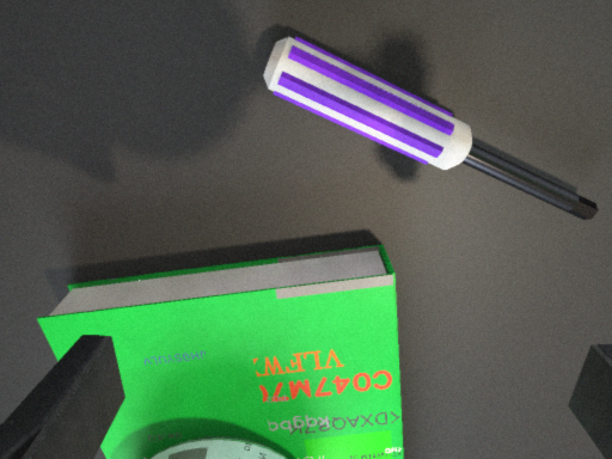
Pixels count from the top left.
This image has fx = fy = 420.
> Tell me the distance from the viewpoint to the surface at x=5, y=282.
about 176mm
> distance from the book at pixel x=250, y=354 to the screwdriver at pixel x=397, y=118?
about 104mm
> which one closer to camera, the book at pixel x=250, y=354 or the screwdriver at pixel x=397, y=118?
the screwdriver
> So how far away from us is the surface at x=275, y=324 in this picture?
about 159mm
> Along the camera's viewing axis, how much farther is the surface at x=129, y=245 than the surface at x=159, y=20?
about 34mm
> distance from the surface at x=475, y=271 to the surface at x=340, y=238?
about 61mm
